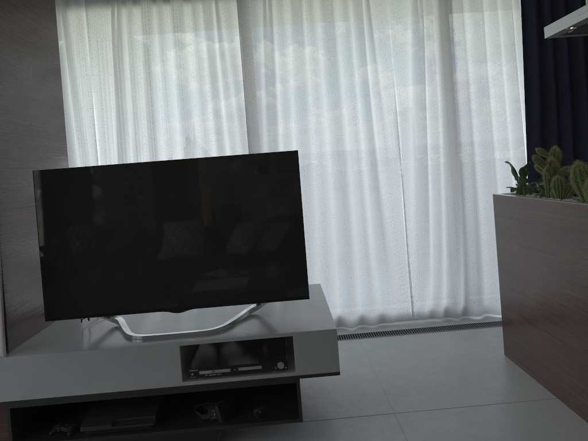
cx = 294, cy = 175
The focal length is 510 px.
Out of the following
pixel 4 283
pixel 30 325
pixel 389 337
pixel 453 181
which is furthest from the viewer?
pixel 453 181

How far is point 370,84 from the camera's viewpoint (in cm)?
374

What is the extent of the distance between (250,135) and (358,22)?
1.13 metres

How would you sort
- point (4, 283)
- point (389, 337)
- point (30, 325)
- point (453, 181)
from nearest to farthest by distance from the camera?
point (4, 283) → point (30, 325) → point (389, 337) → point (453, 181)

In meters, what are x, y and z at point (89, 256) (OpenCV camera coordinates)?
(-0.95, 0.38, 2.35)

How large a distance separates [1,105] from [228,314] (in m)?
1.44

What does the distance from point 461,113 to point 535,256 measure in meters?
1.48

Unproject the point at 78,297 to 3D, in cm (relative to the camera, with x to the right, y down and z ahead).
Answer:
(-100, 57, 235)

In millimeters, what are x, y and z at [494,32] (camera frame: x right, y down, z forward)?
(1477, -1054, 3743)

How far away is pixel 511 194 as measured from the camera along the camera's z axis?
9.53 ft

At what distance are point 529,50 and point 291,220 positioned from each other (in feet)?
8.00

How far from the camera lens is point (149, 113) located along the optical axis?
144 inches

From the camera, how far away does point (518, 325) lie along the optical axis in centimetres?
281

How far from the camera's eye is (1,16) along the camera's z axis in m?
2.35

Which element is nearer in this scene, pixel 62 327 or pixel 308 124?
pixel 62 327

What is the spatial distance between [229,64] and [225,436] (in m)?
2.46

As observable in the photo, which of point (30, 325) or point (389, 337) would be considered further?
point (389, 337)

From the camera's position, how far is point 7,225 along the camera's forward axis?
227 cm

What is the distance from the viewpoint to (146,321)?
8.30 feet

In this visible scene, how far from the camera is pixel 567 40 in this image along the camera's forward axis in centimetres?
367

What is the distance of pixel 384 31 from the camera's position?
370 cm

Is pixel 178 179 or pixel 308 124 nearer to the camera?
pixel 178 179

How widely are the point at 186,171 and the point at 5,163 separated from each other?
81 centimetres
